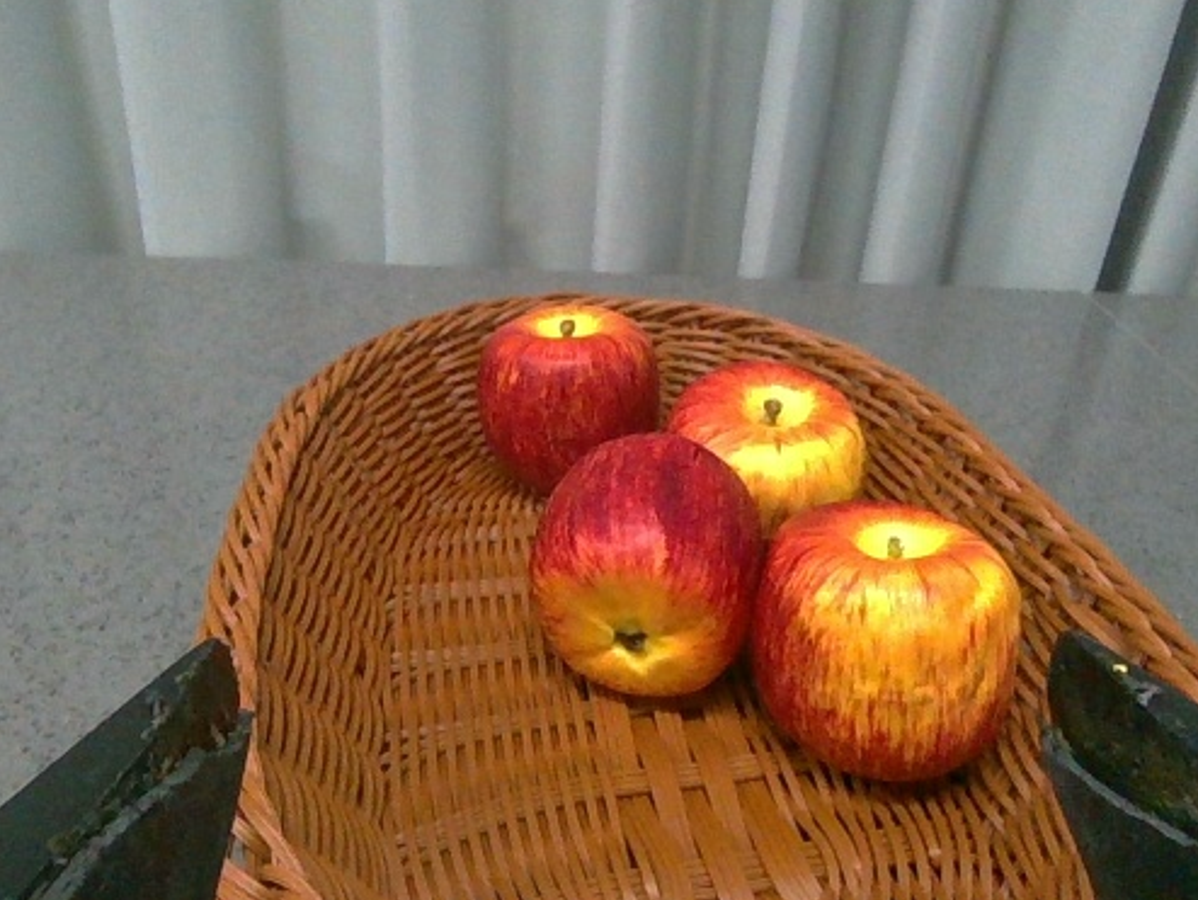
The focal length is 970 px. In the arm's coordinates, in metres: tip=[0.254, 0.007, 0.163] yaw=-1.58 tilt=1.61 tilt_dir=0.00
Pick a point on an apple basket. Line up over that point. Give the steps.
Apple basket: pixel (476, 830)
Where the gripper would land: below the picture
Gap right in the picture ~ -0.020 m
Gap up in the picture ~ 0.092 m
Picture right, in the arm's axes = (cos(yaw), sin(yaw)) = (cos(-1.58), sin(-1.58)) = (-0.009, -1.000)
Picture up, in the arm's axes = (-sin(yaw), cos(yaw)) = (1.000, -0.009)
Move = gap right * picture right + gap up * picture up = -0.020 * (-0.009, -1.000) + 0.092 * (1.000, -0.009) = (0.092, 0.019) m
Goal = tip + move = (0.254, 0.007) + (0.092, 0.019) = (0.346, 0.026) m
Length of the move = sqrt(0.092**2 + 0.019**2) = 0.094 m
Lined up before the move (within 0.02 m)? 0.094 >= 0.02, so no
